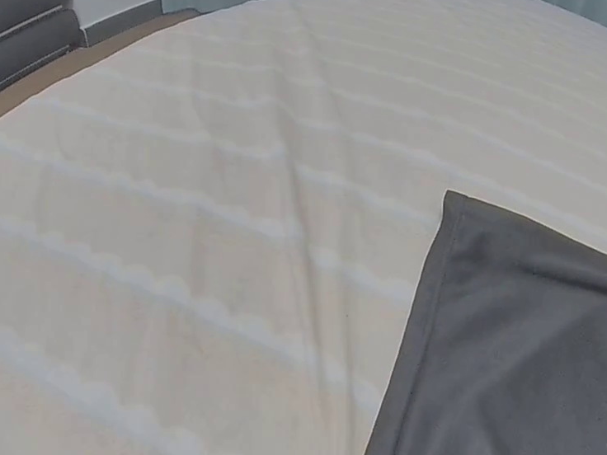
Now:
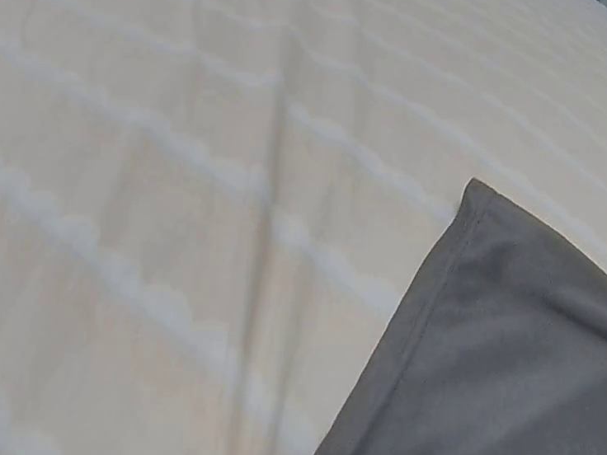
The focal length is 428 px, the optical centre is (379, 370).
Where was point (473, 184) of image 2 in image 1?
[448, 194]
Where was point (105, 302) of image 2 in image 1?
[208, 334]
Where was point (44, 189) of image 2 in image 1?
[132, 264]
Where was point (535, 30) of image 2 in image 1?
[474, 45]
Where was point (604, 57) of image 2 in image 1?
[540, 51]
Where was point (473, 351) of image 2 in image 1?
[478, 315]
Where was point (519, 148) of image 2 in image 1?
[480, 156]
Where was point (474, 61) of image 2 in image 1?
[428, 91]
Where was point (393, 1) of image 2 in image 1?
[349, 55]
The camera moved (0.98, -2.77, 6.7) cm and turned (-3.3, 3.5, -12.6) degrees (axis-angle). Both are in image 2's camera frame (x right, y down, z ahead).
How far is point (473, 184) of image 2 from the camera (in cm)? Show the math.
Match in image 1: (448, 194)
Lens distortion: too large to triangulate
Depth ≈ 23.3 cm
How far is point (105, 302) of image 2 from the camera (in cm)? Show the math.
Match in image 1: (208, 334)
Lens distortion: too large to triangulate
Depth ≈ 15.5 cm
